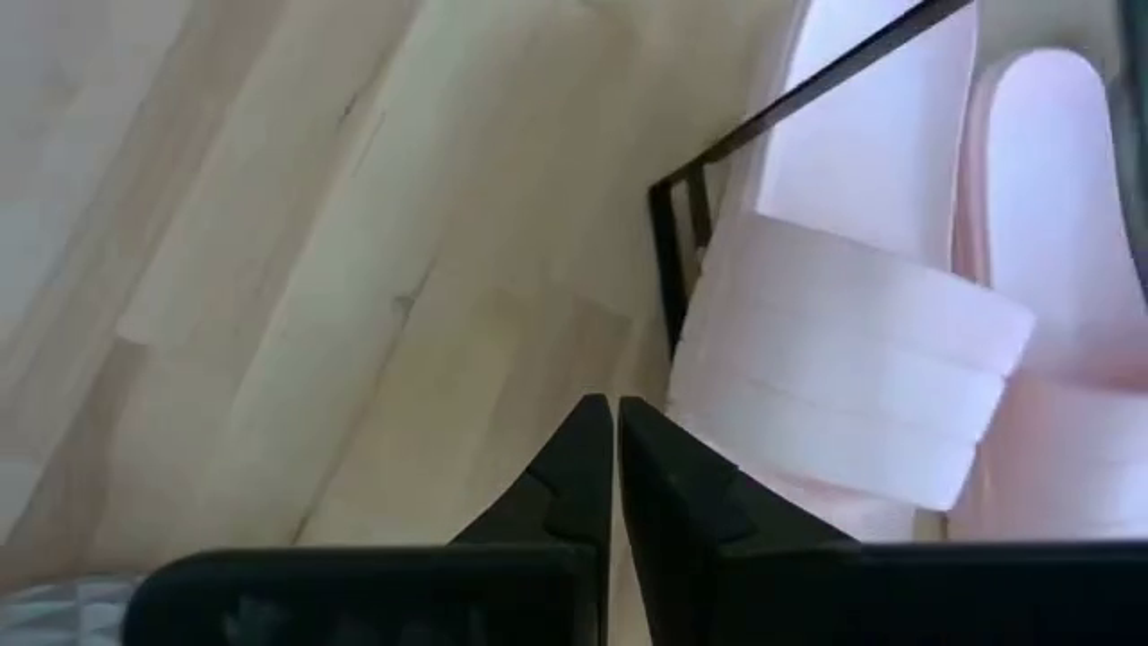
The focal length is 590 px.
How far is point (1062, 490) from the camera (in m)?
0.209
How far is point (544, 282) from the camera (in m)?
0.244
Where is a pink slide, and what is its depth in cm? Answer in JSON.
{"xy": [851, 350], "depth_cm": 16.5}
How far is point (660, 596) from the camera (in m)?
0.081
